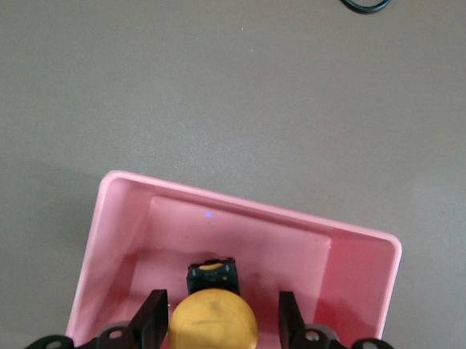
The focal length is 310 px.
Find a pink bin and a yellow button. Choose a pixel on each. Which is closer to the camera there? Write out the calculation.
Pink bin: at (252, 233), depth ≈ 21.2 cm
Yellow button: at (212, 333), depth ≈ 13.0 cm
Compare the depths: 13.0 < 21.2
Closer to the camera: yellow button
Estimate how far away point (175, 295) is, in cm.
20.8
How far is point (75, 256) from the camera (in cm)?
20.3
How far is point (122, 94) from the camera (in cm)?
20.6
